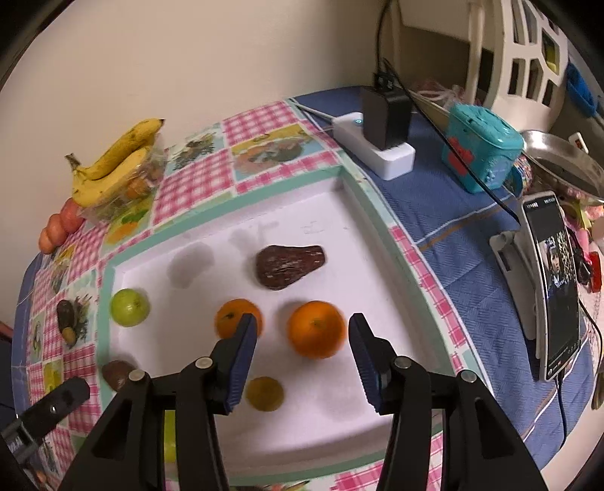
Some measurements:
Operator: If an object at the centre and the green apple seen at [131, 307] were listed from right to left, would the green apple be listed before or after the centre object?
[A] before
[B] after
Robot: [B]
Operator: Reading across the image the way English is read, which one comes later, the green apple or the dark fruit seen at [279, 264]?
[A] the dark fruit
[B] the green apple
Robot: [A]
